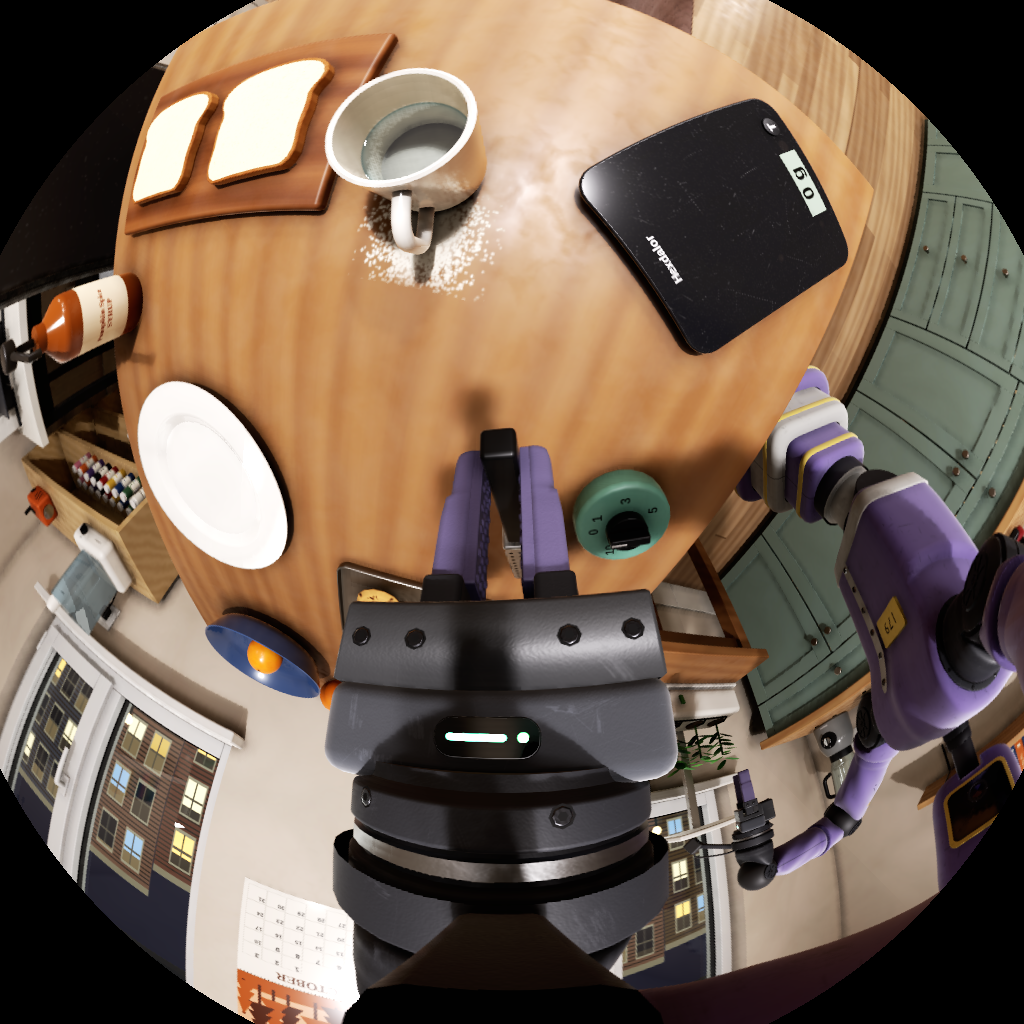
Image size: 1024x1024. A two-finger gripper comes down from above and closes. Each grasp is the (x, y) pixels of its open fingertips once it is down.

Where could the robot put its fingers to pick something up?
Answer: [[357, 198], [493, 120]]

